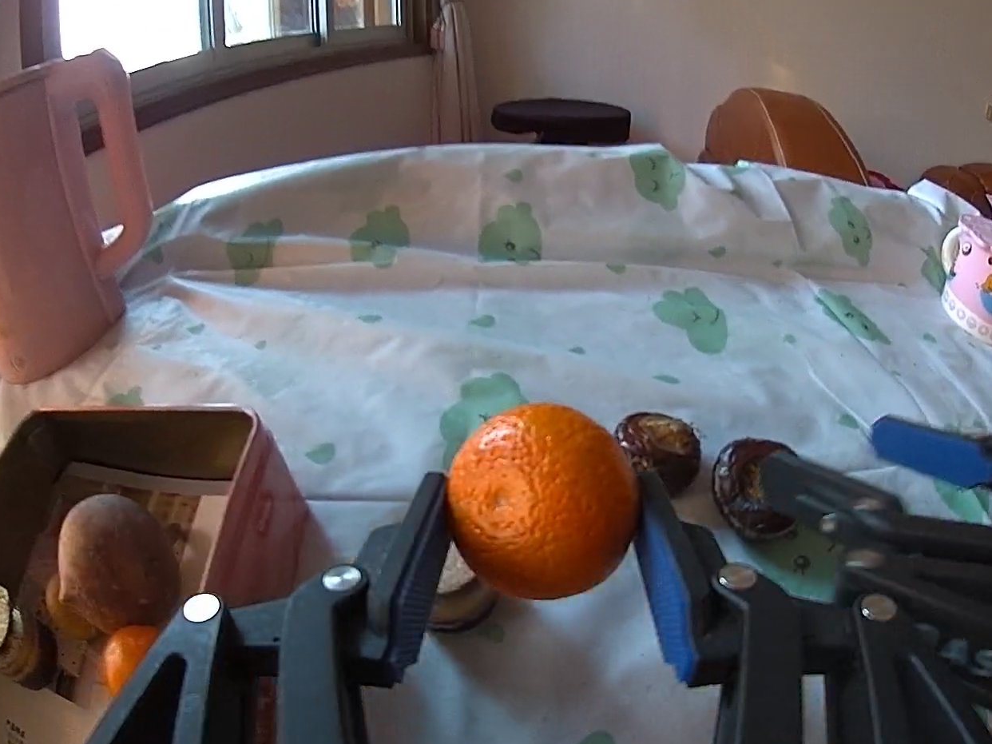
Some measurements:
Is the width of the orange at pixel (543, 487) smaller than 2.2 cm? no
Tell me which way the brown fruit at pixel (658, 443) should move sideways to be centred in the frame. left
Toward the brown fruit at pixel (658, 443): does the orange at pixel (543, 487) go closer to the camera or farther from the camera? farther
